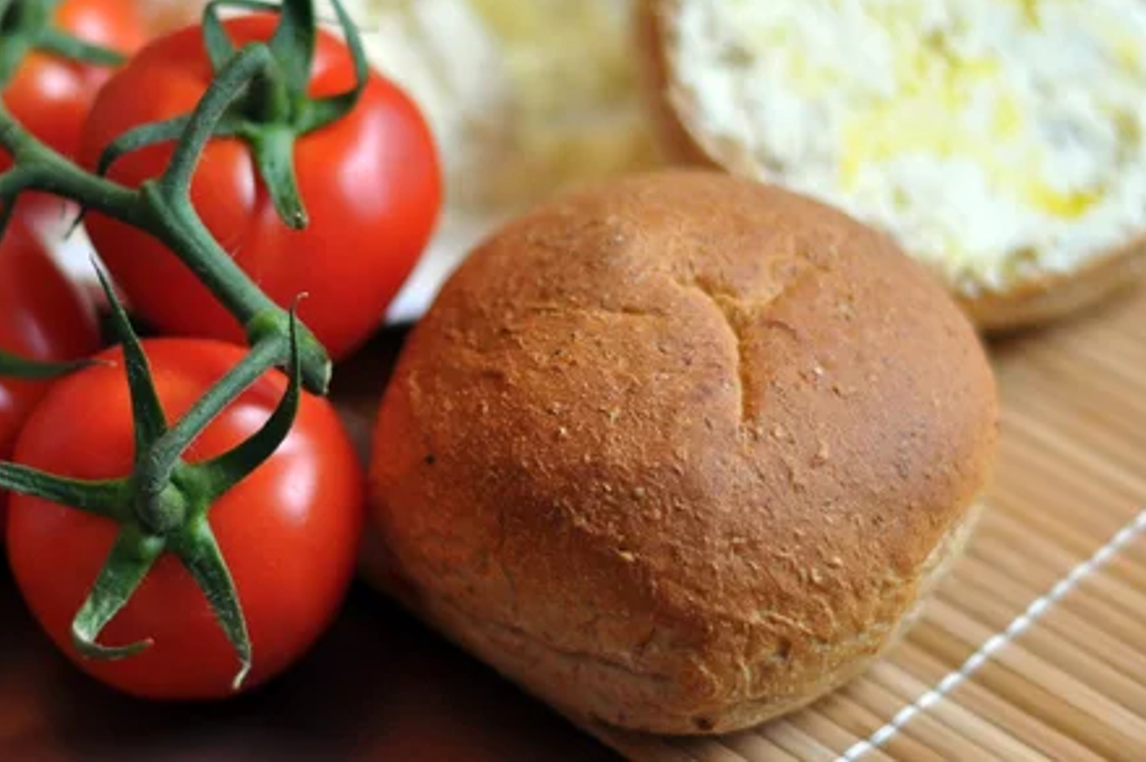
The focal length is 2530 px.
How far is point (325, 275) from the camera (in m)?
0.34
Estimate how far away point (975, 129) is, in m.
0.40
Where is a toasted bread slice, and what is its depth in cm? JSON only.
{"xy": [935, 61], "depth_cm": 40.7}
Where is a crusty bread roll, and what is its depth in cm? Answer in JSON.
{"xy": [680, 452], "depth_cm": 31.5}
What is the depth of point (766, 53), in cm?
40.1
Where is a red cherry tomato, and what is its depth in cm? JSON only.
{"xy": [246, 523], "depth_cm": 31.4}
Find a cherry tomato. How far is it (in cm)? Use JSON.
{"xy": [241, 215], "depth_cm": 33.2}
